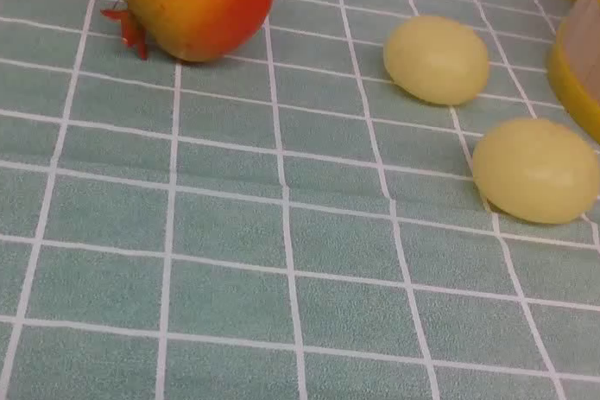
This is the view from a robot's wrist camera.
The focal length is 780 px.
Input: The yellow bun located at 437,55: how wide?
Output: Approximately 5.4 cm
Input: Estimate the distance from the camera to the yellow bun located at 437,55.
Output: Approximately 39.0 cm
